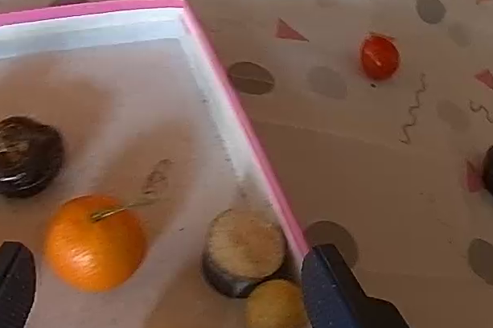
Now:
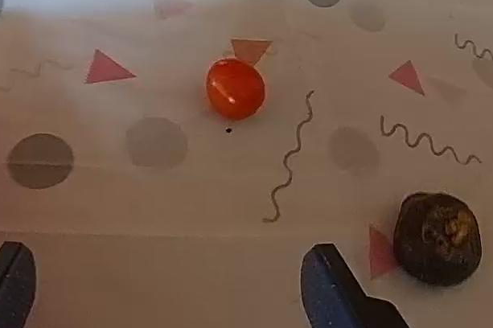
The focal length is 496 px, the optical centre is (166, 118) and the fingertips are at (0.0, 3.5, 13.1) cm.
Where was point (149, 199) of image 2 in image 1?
[326, 114]
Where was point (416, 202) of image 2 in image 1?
out of view
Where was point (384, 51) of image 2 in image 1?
[471, 60]
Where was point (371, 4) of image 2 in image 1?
[462, 27]
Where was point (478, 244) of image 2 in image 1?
out of view
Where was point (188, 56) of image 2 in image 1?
[341, 35]
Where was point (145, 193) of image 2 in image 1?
[324, 110]
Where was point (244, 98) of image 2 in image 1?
[385, 65]
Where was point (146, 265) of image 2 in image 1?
[329, 153]
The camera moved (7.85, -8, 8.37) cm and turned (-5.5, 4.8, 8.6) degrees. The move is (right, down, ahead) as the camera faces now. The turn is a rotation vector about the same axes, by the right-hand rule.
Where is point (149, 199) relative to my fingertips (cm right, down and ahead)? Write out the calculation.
Same point in image 1: (326, 114)
Lens distortion: small
With the camera's turn undone = (326, 114) rotated by (5.5, -4.8, -8.6) degrees = (276, 46)
Shift in y = 46 − 199 = -153 px
Pixels from centre = 46 − 118 = -72 px
Depth = (focal length × move down − pixels from centre × move ahead) / shift = (496 × (-8) − (-72) × 8.37) / (-153) = (-3968 − (-602.64)) / (-153) = -3365.36 / (-153) = 22.0 cm
Right of the camera = (x − centre x) × depth / focal length = (149 − 166) × 22.0 / 496 = -0.8 cm
Down from the camera = (y − centre y) × depth / focal length = (199 − 118) × 22.0 / 496 = 3.6 cm
From the fingertips = (right, down, depth) − fingertips = (-0.8, 3.6, 22.0) − (0.0, 3.5, 13.1) = (-0.8, 0.1, 8.9) cm
Would closing now pinch that exact spot? no
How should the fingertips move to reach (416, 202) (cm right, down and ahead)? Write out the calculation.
Same point in image 1: out of view, so can't triangulate
Depth by eye ≈ 20.8 cm
Right of the camera ≈ 11.6 cm
Down from the camera ≈ 3.9 cm
From the fingertips = (right, down, depth) − fingertips = (11.6, 3.9, 20.8) − (0.0, 3.5, 13.1) = (11.6, 0.4, 7.7) cm
Would closing now pinch that exact spot? no
